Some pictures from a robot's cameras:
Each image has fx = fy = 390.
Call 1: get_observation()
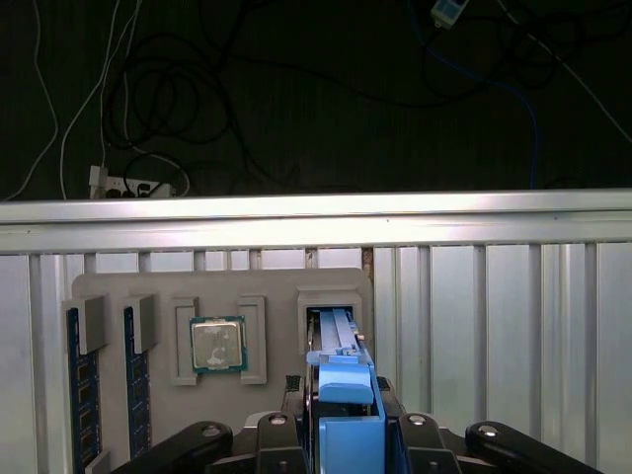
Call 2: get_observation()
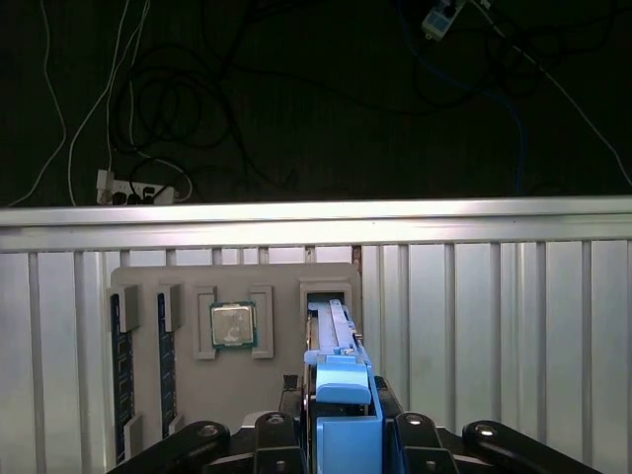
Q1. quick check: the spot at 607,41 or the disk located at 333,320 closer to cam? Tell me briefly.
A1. The disk located at 333,320, I think.

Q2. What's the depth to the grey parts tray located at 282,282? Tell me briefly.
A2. 12.7 in.

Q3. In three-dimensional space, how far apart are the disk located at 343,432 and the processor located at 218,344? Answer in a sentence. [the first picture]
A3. It comes to 6.4 in.

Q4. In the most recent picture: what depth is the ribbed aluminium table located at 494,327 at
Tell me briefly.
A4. 13.1 in, roughly.

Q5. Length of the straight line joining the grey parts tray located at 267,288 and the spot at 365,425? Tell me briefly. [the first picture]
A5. Roughly 6.5 in in a straight line.

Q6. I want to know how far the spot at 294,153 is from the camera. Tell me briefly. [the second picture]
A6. Looks like 45.3 in.

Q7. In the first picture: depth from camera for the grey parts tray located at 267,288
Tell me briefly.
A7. Roughly 10.6 in from the viewpoint.

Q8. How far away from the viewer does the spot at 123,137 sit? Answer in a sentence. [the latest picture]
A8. Its depth is about 45.3 in.

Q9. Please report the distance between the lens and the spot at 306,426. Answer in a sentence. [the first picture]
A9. The spot at 306,426 sits about 4.9 in away.

